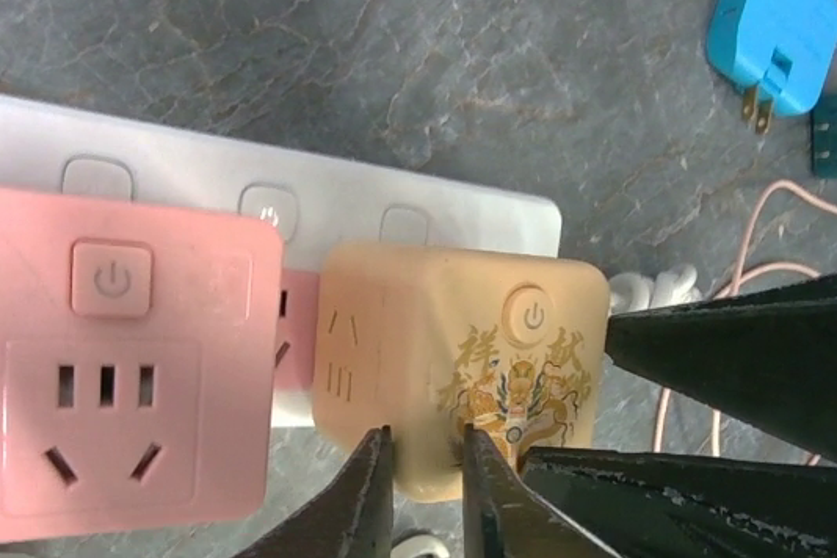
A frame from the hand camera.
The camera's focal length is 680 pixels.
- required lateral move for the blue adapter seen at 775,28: right
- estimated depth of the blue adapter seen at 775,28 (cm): 28.9
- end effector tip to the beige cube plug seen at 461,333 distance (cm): 2.5
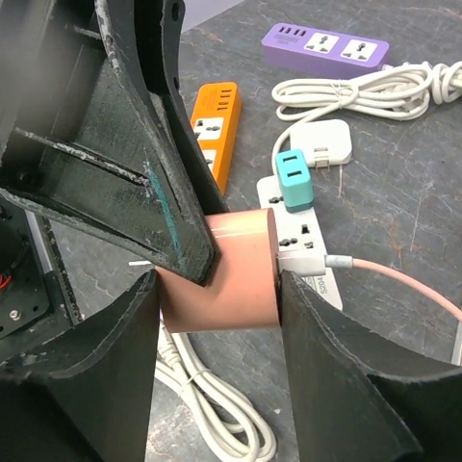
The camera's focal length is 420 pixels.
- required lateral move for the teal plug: right
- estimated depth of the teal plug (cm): 37.1
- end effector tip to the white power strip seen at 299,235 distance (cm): 24.4
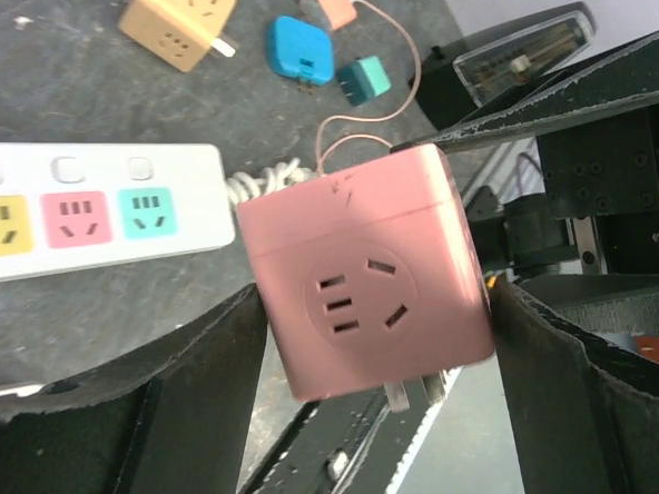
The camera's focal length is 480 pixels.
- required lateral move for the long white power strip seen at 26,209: left
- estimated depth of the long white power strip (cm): 27.9
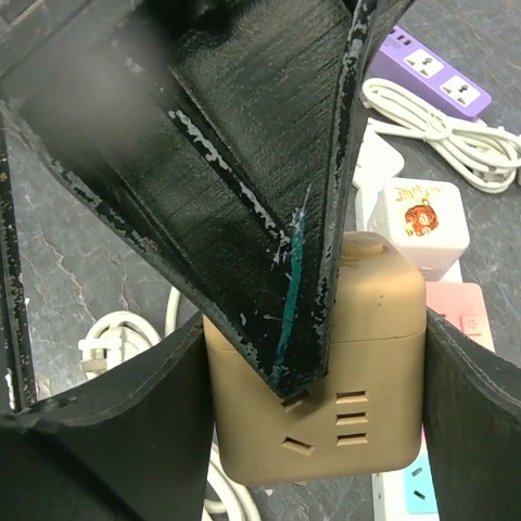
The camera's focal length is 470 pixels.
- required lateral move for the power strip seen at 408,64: right
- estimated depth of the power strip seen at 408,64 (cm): 48.7
